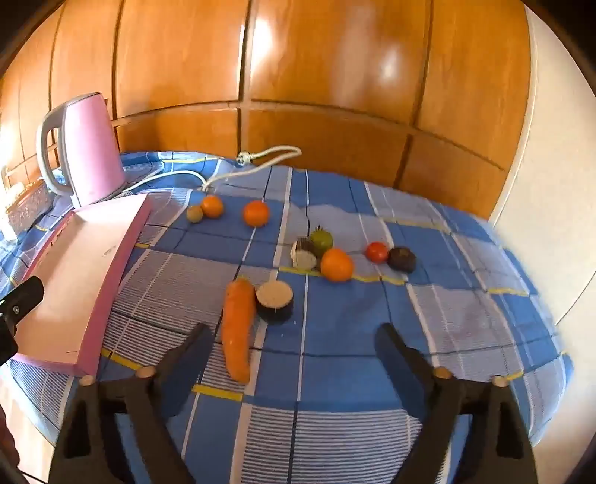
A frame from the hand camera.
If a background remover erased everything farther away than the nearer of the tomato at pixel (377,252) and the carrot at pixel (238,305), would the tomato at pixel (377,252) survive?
no
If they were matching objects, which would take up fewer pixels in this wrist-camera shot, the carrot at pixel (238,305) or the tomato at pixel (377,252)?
the tomato
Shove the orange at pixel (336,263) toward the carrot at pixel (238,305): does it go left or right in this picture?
left
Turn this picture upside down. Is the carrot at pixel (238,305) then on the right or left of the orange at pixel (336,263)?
right
